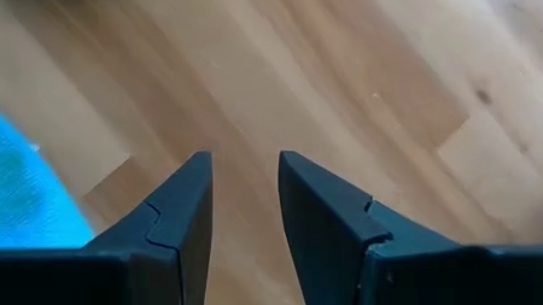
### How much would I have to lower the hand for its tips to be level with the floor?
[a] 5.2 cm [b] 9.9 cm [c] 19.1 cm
b

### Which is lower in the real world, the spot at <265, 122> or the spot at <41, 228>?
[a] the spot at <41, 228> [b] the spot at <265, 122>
b

